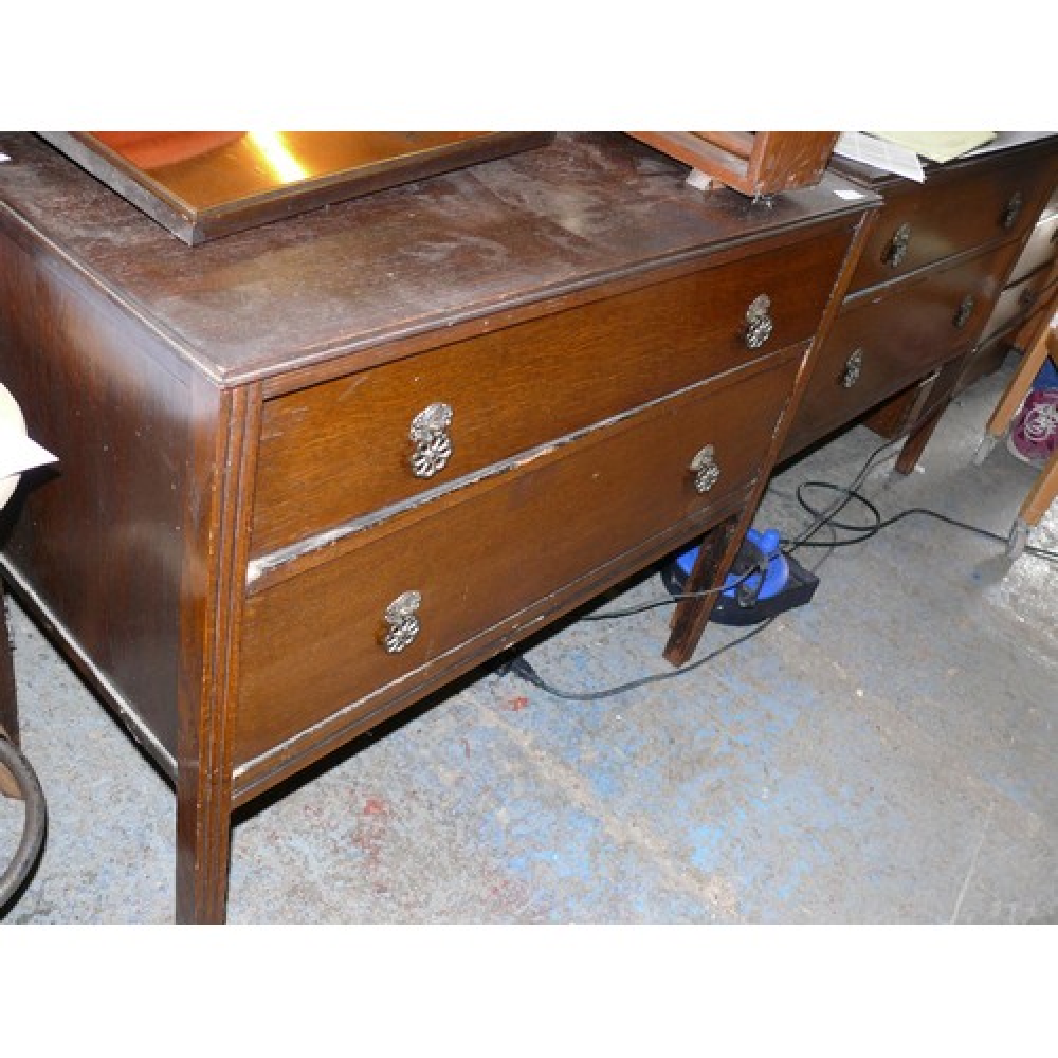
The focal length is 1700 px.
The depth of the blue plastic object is 9.9 ft.
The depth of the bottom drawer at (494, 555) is 7.1 ft.
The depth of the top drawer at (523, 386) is 6.6 ft.
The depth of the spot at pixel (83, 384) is 6.3 ft.
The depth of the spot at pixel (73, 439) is 6.5 ft.
